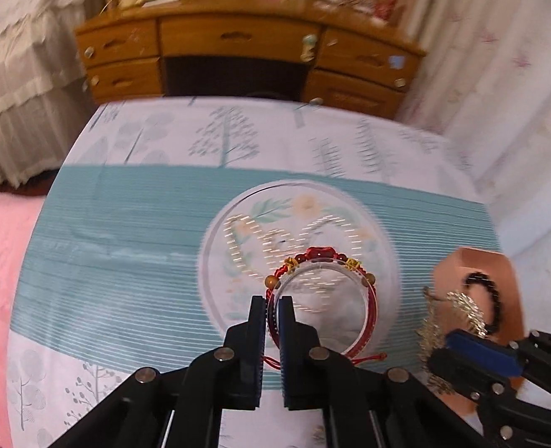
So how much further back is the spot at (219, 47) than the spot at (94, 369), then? 19.7 in.
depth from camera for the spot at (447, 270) 9.2 in.
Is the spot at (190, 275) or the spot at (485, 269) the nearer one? The spot at (190, 275).
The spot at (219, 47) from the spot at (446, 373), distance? 35.3 in.
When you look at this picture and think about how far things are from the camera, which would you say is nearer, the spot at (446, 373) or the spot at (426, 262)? The spot at (446, 373).
